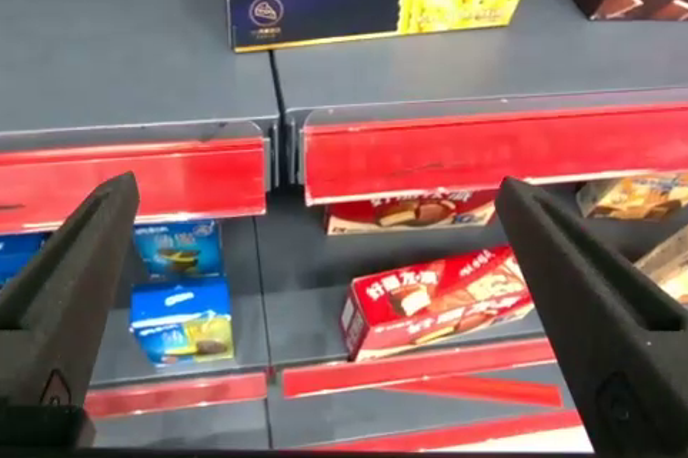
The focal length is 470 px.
Of the red price rail at pixel x=557, y=97 and the dark blue cracker box at pixel x=180, y=310, the one farther from the camera is the dark blue cracker box.
The red strip at pixel x=463, y=387 has a depth from the camera of 23.5 in.
The true width of the dark blue cracker box at pixel x=180, y=310 is 3.7 in.
